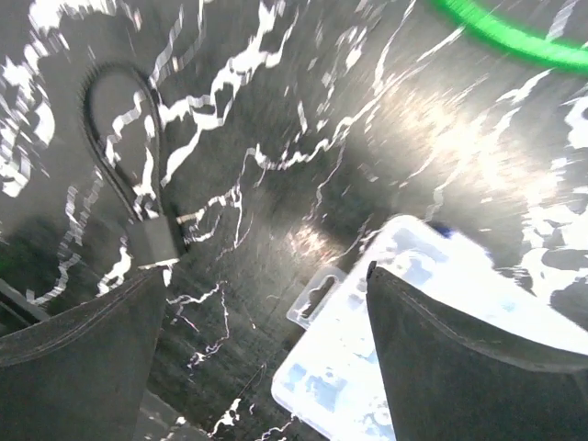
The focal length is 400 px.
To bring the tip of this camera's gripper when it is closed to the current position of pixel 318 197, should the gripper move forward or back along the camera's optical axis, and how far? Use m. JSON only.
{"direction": "forward", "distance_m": 0.105}

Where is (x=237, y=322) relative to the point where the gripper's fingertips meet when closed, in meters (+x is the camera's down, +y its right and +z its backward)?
(0.051, -0.029, -0.131)

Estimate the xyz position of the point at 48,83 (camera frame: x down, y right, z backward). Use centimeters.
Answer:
(-9.7, -17.2, -26.8)

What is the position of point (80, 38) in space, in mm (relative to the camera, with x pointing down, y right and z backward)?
(-123, -144, -258)

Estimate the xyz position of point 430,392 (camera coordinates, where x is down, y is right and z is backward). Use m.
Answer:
(0.039, 0.031, -0.092)

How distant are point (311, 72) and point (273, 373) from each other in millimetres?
205

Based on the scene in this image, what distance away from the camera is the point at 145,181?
0.888 ft

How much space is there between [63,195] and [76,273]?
60 millimetres

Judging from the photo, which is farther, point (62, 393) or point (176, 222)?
point (176, 222)

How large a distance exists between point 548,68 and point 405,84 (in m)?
0.073

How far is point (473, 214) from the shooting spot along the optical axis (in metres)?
0.241

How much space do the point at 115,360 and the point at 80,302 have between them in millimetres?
237

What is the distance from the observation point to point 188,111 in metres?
0.256

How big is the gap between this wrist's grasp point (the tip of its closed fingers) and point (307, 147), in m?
0.122

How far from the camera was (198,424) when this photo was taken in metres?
0.303

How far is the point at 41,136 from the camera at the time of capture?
277mm

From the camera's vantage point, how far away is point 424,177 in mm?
242

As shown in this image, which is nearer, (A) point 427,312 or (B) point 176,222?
(A) point 427,312

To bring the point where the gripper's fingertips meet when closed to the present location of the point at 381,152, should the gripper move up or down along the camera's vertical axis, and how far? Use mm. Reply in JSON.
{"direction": "up", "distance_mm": 62}

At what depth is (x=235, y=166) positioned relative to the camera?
259 millimetres

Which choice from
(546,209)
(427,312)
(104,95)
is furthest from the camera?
(104,95)

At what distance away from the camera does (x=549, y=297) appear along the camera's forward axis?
24.3 cm

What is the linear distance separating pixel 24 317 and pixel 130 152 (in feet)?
0.564

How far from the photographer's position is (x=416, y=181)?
24.3 cm

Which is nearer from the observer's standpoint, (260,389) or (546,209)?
(546,209)

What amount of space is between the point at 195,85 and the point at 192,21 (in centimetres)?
3.9

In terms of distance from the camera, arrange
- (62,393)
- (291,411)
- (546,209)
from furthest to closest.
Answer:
(291,411)
(546,209)
(62,393)
